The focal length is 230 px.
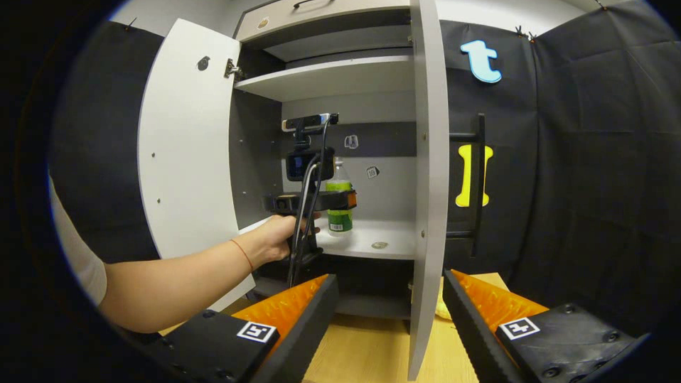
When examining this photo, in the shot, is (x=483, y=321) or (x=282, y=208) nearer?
(x=483, y=321)

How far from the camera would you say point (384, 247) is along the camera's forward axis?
483 mm

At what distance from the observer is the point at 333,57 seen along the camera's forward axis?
0.672 meters

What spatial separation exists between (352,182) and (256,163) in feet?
1.048

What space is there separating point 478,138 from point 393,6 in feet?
1.476

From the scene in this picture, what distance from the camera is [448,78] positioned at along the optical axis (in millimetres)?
813

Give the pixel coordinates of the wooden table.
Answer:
[370, 360]

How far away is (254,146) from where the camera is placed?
659 mm

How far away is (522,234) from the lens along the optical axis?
0.872m

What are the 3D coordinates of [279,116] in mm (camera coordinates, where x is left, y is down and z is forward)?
(233, -303, 775)

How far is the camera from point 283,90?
609 millimetres

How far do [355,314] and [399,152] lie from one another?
0.545 m

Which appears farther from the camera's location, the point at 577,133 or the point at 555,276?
the point at 555,276

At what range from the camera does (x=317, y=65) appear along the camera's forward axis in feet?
1.439

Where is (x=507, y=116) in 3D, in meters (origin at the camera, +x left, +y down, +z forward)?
(-0.749, -0.382, 0.777)

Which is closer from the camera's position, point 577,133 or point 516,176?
point 577,133

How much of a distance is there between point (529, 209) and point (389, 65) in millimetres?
1028

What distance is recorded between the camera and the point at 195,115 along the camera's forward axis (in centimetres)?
41.6
